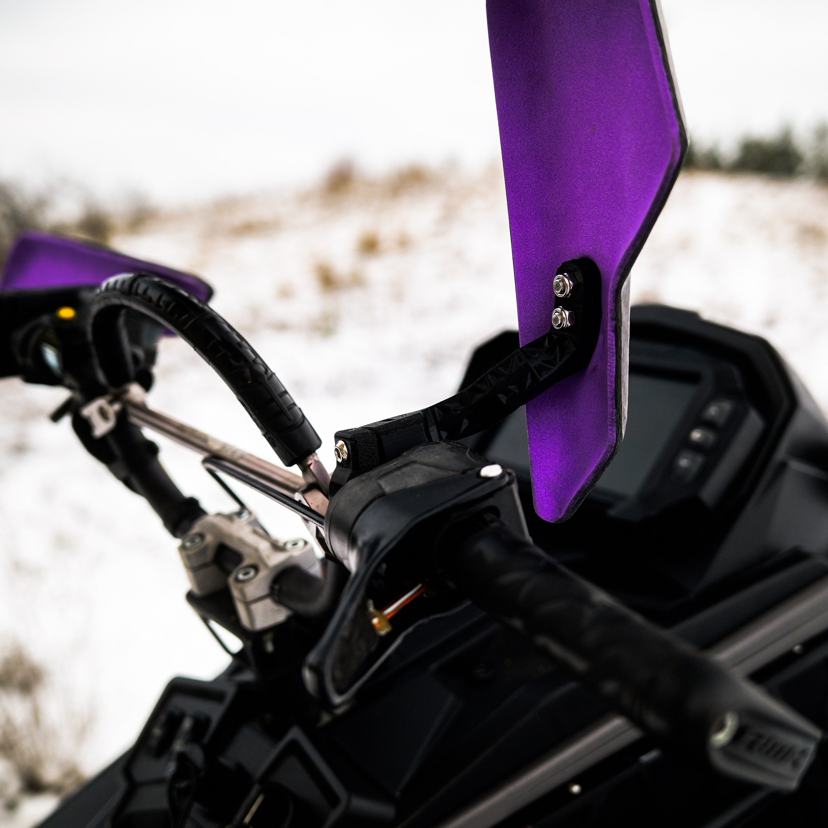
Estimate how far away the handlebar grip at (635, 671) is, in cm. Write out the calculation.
Edge pixels: (453, 550), (803, 775)
Physical span ≈ 15.2 cm
Span in pixels = √((803 − 453)² + (775 − 550)²) = 416 px
Focal length ≈ 1130 px
Distance from the camera = focal length × physical span / span in pixels = 1130 × 15.2 / 416 = 41.3 cm
